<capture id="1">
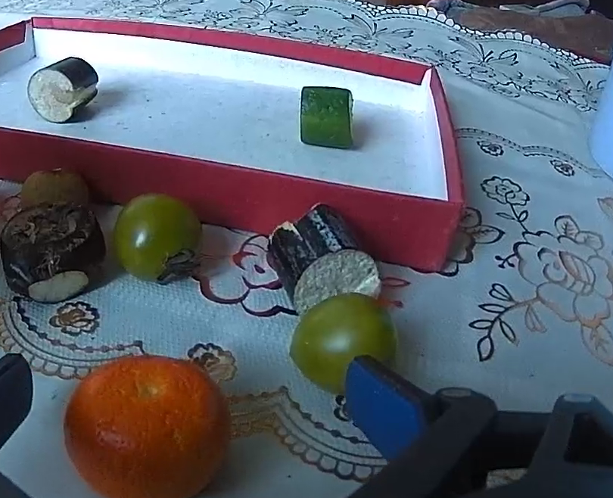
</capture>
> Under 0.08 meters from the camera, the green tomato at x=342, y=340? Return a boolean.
false
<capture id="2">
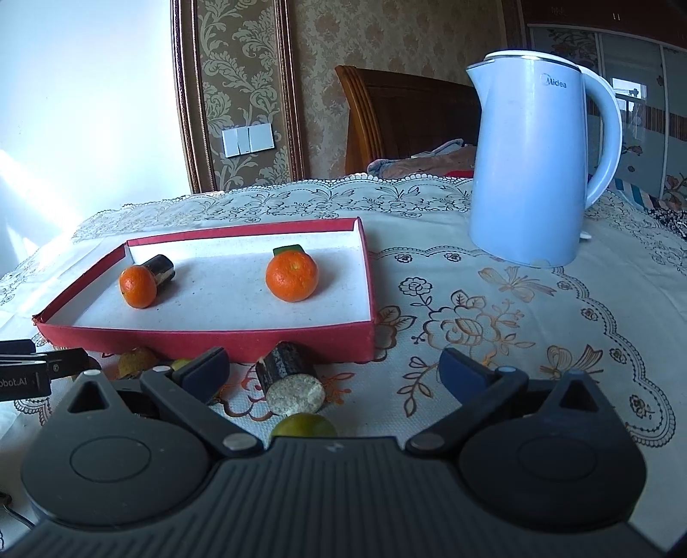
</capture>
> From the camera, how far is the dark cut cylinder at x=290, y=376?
0.162 meters
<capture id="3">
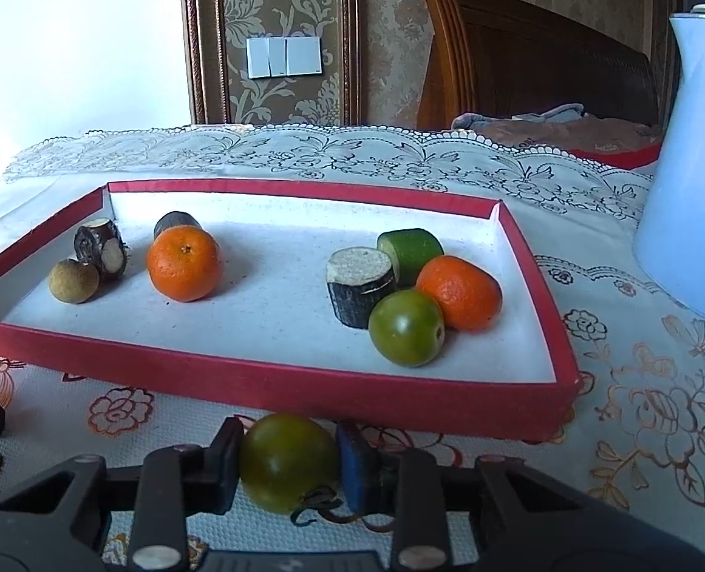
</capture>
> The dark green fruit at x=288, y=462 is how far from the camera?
0.118 meters
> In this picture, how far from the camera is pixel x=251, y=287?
0.261 meters
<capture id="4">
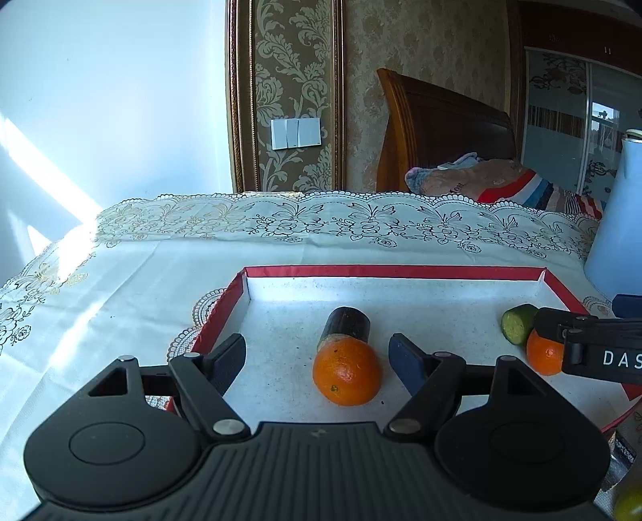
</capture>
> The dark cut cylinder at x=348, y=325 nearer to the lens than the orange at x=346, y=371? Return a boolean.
false
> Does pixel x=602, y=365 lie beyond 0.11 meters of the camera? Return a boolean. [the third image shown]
true
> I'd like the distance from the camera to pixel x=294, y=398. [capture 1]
0.179 meters
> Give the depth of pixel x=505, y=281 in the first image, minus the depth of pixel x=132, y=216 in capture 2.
-0.371 meters
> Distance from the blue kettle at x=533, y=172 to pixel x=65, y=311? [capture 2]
0.513 meters
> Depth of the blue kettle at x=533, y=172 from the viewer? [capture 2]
0.269 meters
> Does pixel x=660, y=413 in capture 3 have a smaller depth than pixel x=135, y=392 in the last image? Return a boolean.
false
